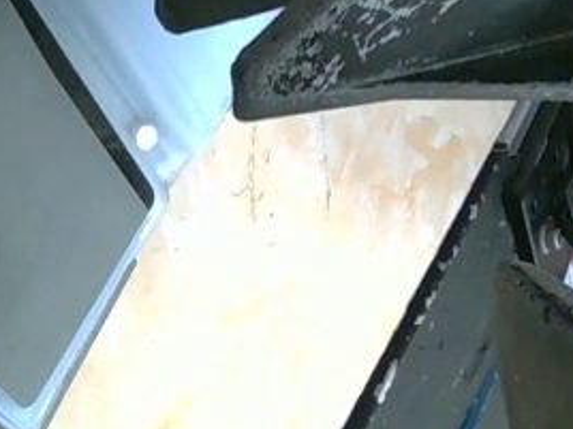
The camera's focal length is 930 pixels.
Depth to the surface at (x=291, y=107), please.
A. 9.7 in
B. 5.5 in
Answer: B.
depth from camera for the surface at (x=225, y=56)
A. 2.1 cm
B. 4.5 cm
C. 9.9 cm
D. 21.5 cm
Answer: D.
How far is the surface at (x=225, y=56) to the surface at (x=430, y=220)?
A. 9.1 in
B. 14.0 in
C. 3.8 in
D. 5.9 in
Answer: D.
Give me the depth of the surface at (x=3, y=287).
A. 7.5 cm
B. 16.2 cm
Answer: B.
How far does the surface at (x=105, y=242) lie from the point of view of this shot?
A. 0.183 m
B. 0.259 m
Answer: A.
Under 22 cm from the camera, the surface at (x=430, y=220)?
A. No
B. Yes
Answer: A.
